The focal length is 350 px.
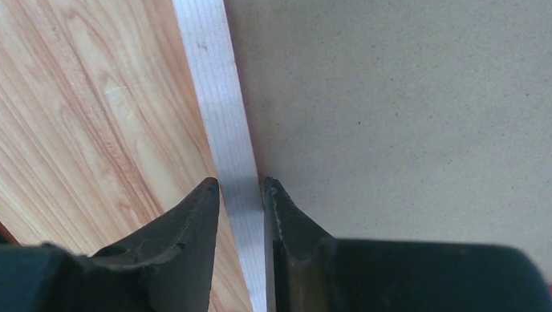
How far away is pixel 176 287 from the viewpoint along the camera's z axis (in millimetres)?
68

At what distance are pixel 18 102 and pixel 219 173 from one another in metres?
0.083

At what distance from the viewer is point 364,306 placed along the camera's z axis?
0.104ft

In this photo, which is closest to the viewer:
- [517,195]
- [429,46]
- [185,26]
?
[185,26]

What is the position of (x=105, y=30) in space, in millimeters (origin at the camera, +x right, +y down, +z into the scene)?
(-62, -46, 119)

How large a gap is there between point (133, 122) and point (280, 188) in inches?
2.64

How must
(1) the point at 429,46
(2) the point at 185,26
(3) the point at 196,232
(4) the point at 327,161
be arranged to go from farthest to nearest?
(4) the point at 327,161 > (1) the point at 429,46 > (2) the point at 185,26 > (3) the point at 196,232

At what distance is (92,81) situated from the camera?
0.127m

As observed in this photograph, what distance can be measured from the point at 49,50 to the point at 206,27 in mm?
60

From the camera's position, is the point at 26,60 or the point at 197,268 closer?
the point at 197,268

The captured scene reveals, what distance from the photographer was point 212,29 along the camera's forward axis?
0.375 feet

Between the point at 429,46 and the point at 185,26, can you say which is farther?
the point at 429,46

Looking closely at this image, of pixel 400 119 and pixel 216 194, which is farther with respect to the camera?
pixel 400 119

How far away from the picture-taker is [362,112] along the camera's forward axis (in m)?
0.149

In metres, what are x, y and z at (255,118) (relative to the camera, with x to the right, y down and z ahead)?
(-0.009, -0.016, 0.142)

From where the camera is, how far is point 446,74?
146mm

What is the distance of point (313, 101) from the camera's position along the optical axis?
14.3cm

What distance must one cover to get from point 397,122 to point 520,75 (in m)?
0.055

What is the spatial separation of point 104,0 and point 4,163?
3.21 inches

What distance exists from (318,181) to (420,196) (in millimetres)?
56

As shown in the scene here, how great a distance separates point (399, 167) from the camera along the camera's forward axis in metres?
0.168

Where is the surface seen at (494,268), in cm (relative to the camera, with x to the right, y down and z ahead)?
(2.1, 1.1, 3.5)

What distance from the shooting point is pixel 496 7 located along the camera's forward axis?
13.5 cm
